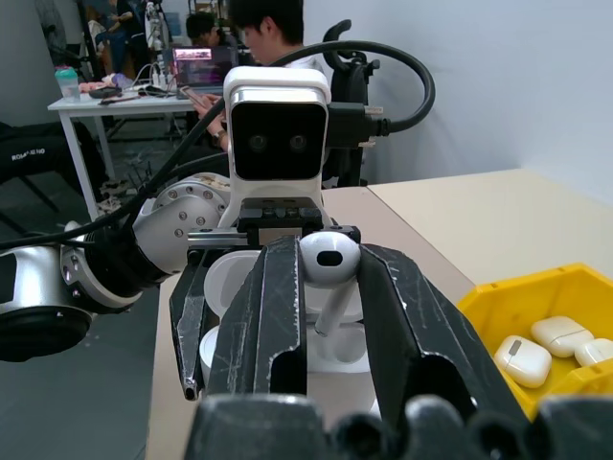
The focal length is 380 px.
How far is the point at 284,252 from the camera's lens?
0.08 m

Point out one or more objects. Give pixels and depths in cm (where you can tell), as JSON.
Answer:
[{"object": "desk", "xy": [107, 110]}, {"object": "earbud", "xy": [329, 259], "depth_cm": 9.6}, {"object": "bin", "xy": [537, 298], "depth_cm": 37.4}]

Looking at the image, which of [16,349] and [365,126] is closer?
[365,126]

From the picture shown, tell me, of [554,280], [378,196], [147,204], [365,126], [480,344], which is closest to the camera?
[480,344]

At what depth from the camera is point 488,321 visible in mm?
357

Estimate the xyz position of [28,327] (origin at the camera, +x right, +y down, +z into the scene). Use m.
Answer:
(-0.180, 0.065, 0.248)

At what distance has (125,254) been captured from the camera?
0.26 m

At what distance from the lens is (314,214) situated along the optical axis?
0.16m

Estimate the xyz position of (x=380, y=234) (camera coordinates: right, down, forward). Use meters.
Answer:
(0.124, 0.007, 0.588)

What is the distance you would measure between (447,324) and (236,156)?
121 millimetres

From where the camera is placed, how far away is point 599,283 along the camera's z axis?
0.39m

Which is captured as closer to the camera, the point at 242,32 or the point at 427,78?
the point at 427,78

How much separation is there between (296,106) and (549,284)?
1.151 ft

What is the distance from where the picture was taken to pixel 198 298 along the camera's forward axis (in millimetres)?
148

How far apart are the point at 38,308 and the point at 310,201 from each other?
0.665 ft

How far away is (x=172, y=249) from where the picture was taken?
26.0cm

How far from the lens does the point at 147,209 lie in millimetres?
255
